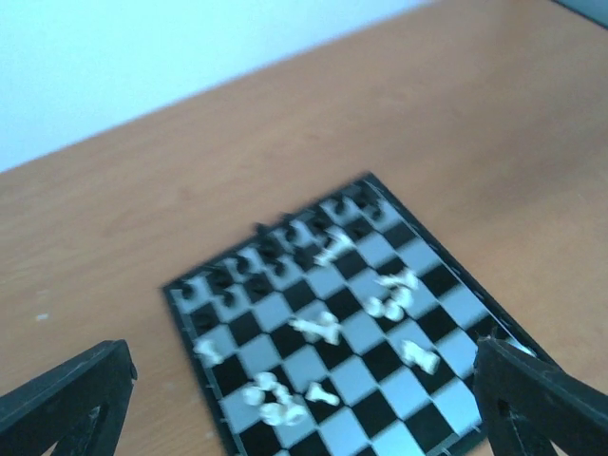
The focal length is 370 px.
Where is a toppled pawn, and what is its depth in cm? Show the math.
Location: (412, 353)
Edge pixels: (402, 348), (437, 367)
Apparent size = √((437 - 402)² + (367 - 348)²) = 40 px
Real size ≈ 3.4 cm
Depth = focal length × real size / apparent size = 370 × 3.4 / 40 = 31.4 cm
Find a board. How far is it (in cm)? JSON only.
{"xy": [397, 408], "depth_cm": 31.3}
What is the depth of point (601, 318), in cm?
34.7
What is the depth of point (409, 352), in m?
0.331
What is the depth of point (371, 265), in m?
0.388
